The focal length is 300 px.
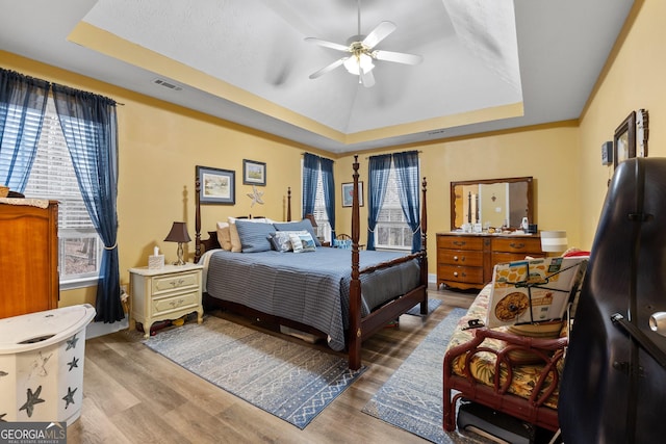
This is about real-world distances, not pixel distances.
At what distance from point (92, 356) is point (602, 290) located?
342 cm

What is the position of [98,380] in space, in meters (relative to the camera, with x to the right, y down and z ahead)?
(-1.73, 1.16, 2.21)

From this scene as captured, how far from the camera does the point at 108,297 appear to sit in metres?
2.97

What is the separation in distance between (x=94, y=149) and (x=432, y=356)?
3.71 metres

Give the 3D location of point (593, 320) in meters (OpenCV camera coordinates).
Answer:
(0.66, 0.25, 0.76)

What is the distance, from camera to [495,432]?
5.18ft

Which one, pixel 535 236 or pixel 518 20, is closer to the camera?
pixel 518 20

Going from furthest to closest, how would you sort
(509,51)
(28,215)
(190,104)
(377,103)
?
(377,103), (190,104), (509,51), (28,215)

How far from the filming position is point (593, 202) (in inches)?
126

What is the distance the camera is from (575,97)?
3.32 meters

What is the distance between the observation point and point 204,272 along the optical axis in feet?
11.9

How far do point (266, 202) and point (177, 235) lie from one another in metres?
1.75

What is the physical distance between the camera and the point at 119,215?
10.4ft

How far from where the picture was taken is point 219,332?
3.13m

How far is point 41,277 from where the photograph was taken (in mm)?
1938

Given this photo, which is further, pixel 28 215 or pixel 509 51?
pixel 509 51

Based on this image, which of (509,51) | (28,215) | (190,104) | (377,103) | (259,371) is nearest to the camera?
(28,215)

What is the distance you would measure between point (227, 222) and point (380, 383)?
9.75ft

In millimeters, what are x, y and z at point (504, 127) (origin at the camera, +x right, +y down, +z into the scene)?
(2580, -1427, 4539)

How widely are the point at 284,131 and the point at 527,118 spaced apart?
347cm

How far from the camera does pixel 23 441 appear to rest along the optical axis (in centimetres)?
150

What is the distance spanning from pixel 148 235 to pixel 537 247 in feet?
16.2

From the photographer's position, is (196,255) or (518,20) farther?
(196,255)
